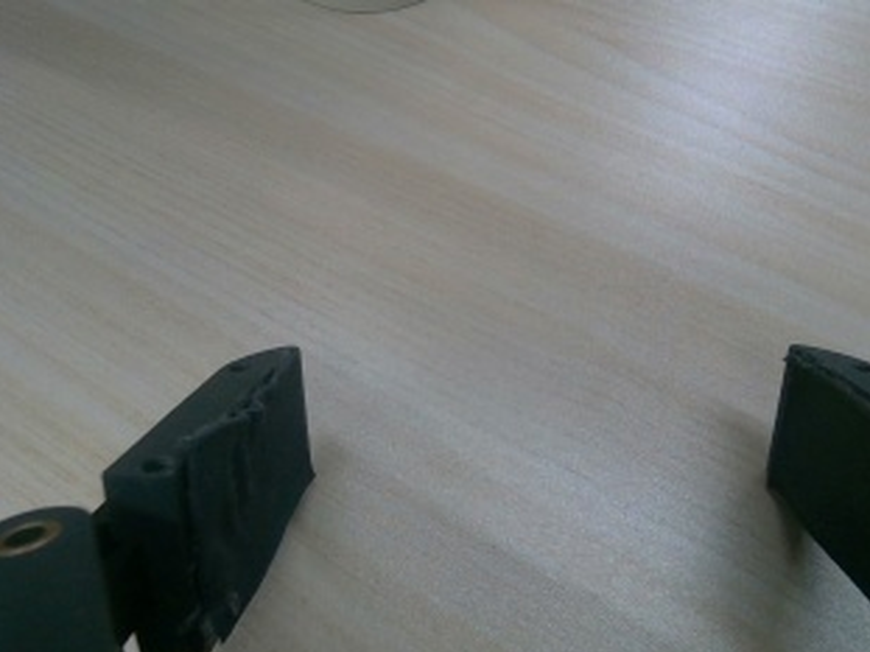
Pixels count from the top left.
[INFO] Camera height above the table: 11 cm.
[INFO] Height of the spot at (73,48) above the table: 0 cm.
